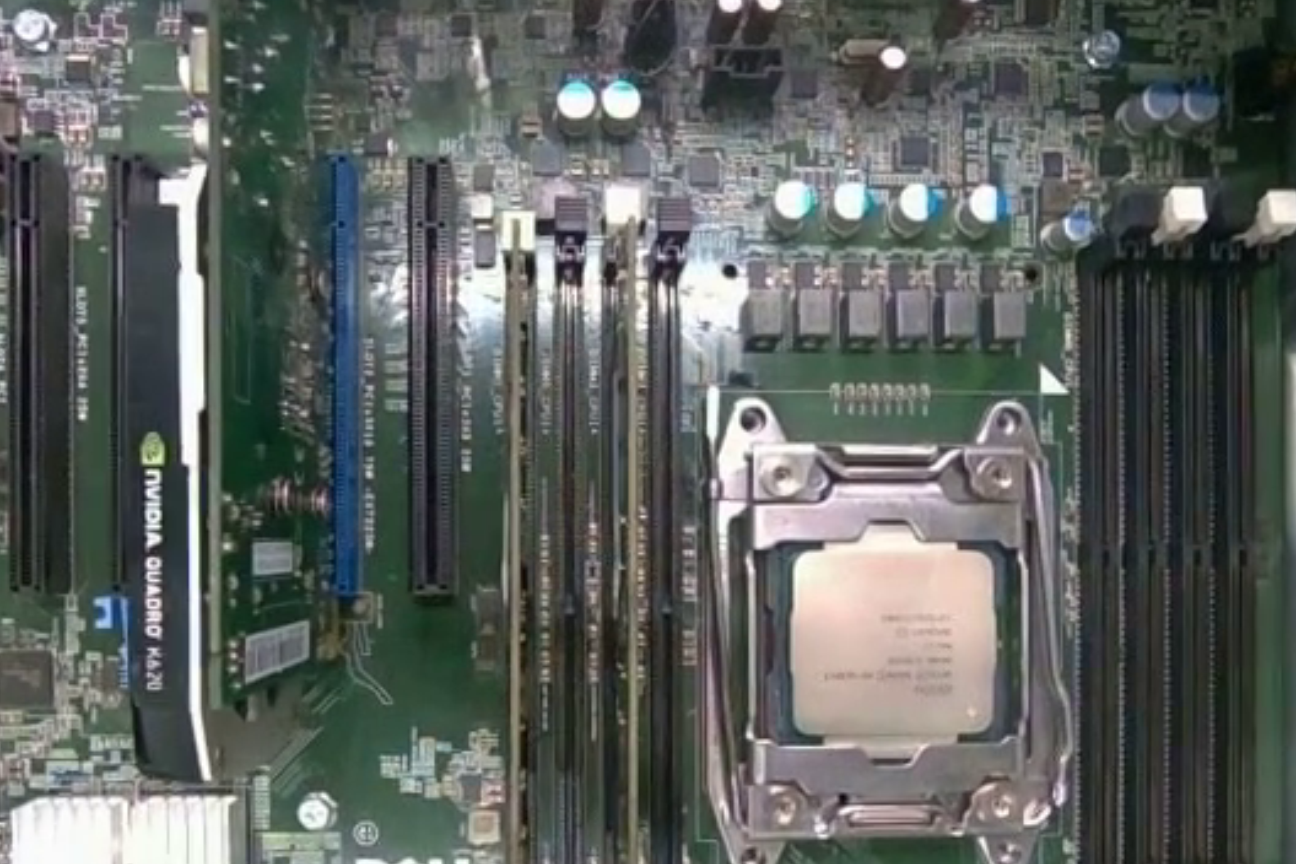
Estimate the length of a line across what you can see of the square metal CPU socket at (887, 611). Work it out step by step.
Real size ≈ 8.2 cm
Opposite edges: (887, 447), (887, 835)
Size in pixels = 835 − 447 = 388 px
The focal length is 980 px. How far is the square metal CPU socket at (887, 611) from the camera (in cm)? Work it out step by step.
Depth = focal length × real size ÷ size in pixels = 980 × 8.2 ÷ 388 = 20.7 cm
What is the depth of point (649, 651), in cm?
20.7
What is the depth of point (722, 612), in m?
0.206
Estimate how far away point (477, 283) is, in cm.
20.7
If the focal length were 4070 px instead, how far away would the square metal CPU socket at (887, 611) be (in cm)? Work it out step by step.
Depth = focal length × real size ÷ size in pixels = 4070 × 8.2 ÷ 388 = 86.0 cm
